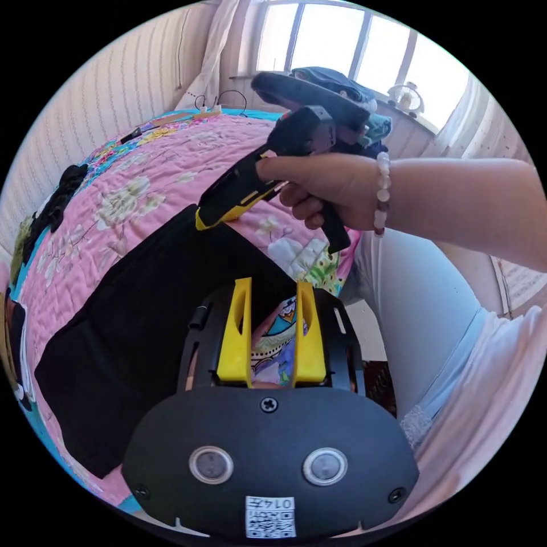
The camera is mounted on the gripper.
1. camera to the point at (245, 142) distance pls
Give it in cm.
42.7 centimetres.
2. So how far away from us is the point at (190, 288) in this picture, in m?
0.194 metres.
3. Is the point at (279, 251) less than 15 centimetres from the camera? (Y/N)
N.
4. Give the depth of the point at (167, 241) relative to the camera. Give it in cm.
21.3 centimetres.
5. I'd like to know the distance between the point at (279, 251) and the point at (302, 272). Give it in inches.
1.9 inches.
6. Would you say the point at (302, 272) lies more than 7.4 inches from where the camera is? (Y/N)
Y.
